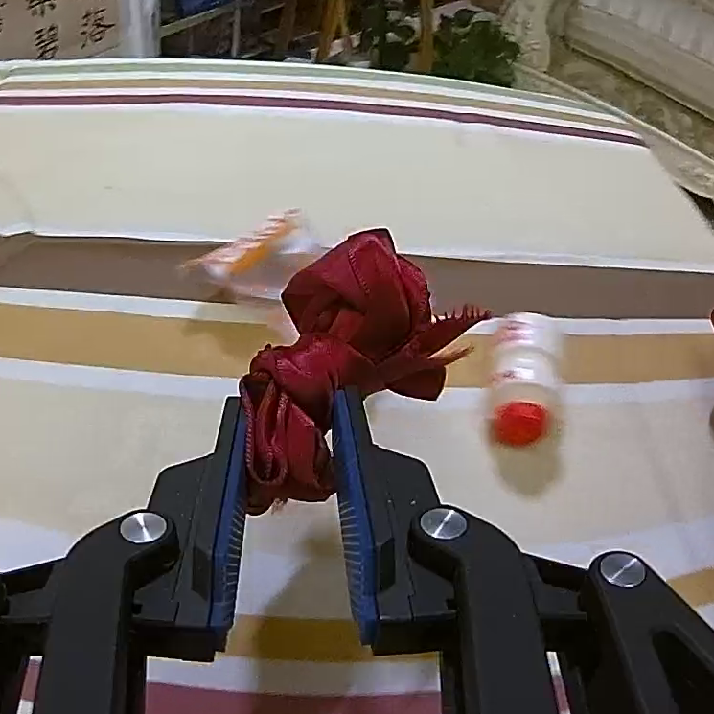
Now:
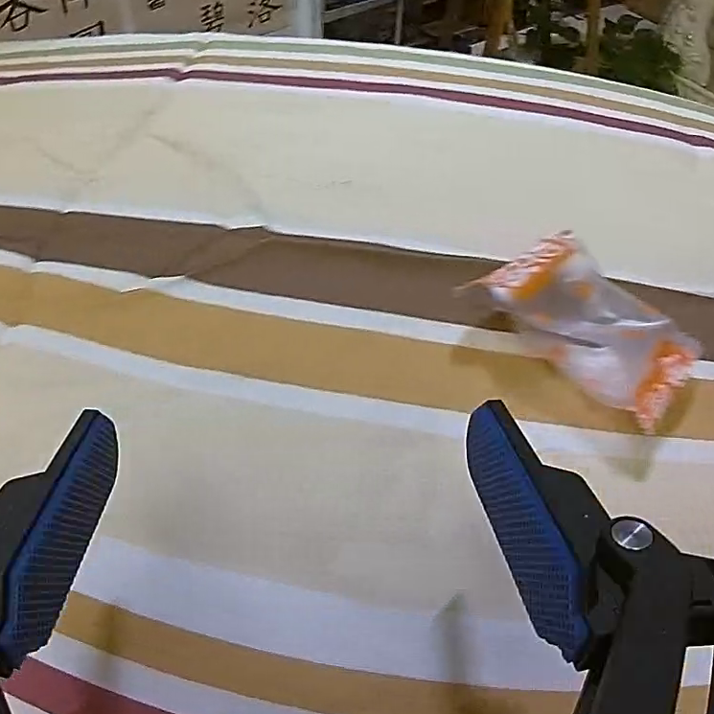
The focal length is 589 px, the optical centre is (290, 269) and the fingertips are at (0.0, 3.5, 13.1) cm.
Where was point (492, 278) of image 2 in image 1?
[210, 256]
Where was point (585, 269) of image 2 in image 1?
[306, 242]
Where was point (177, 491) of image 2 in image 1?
out of view
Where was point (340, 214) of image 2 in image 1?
[100, 214]
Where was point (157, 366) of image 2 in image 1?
out of view
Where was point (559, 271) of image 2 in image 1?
[277, 245]
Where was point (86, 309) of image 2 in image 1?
out of view
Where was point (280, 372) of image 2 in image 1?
[40, 352]
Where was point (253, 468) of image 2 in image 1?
[13, 432]
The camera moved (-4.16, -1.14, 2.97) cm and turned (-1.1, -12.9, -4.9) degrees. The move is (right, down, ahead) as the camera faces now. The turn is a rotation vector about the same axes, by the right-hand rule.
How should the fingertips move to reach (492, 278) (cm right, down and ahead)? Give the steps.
Match in image 1: (210, 256)
Lens distortion: small
Corrected for the turn = (210, 256) rotated by (1.1, 12.9, 4.9) degrees = (345, 244)
Parallax in x = 345 − 492 = -147 px
Pixels from centre = 345 − 290 = 55 px
Depth = (focal length × move right − pixels from centre × move ahead) ÷ parallax = (589 × (-4.16) − 55 × 2.97) ÷ (-147) = (-2450.24 − 163.35) ÷ (-147) = -2613.59 ÷ (-147) = 17.8 cm
Right of the camera ≈ 6.3 cm
Down from the camera ≈ 0.3 cm
From the fingertips = (right, down, depth) − fingertips = (6.3, 0.3, 17.8) − (0.0, 3.5, 13.1) = (6.3, -3.2, 4.7) cm
Between the fingers? no
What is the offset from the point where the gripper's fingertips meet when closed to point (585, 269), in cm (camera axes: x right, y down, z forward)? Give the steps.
Match in image 1: (306, 242)
Lens distortion: too large to triangulate
Estimated depth ≈ 17.6 cm
Right of the camera ≈ 9.6 cm
Down from the camera ≈ 0.0 cm
From the fingertips = (right, down, depth) − fingertips = (9.6, 0.0, 17.6) − (0.0, 3.5, 13.1) = (9.6, -3.5, 4.5) cm
Between the fingers? no
